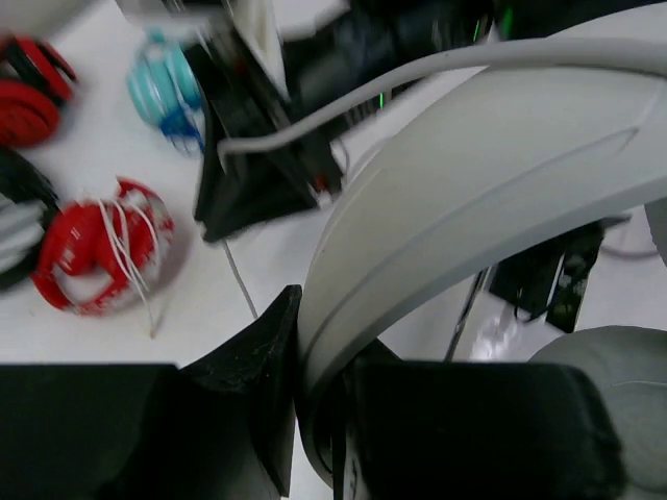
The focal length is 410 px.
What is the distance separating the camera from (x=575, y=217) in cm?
6.3

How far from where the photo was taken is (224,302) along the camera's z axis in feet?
1.577

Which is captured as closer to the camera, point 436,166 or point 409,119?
point 436,166

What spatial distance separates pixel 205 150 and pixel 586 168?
224 millimetres

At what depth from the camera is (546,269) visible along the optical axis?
0.518 metres

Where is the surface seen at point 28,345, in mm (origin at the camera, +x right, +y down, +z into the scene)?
(-331, 99, 440)

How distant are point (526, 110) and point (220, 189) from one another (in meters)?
0.206

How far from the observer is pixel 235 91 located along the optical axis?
194 mm

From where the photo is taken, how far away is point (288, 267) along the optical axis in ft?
1.659

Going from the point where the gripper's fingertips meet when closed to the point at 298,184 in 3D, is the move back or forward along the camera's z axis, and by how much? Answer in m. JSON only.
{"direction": "forward", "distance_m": 0.090}

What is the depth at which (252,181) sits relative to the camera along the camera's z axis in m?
0.236

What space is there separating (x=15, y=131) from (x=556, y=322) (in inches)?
27.60

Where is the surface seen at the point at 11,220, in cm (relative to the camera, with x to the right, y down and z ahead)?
(-38.9, -4.0, 48.9)

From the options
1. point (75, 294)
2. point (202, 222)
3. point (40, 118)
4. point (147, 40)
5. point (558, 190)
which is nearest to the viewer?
point (558, 190)

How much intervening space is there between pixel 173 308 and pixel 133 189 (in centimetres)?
14.2

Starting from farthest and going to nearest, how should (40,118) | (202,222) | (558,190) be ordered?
1. (40,118)
2. (202,222)
3. (558,190)

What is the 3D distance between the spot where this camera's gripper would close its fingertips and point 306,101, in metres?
0.106

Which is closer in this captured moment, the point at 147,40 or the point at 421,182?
the point at 421,182

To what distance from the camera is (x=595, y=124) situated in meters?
0.065

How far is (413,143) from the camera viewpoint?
0.088 meters

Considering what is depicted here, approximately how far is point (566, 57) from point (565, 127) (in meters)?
0.017

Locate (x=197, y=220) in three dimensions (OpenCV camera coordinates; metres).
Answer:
(-0.093, -0.023, 0.281)

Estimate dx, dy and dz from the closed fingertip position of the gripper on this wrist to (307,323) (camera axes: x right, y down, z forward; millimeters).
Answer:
(0, 0, -51)

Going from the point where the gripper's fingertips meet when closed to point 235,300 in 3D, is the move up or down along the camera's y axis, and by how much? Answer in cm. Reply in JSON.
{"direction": "down", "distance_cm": 3.9}

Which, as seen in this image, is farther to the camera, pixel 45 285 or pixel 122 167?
pixel 122 167

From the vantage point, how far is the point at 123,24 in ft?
2.065

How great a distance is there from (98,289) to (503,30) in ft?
1.542
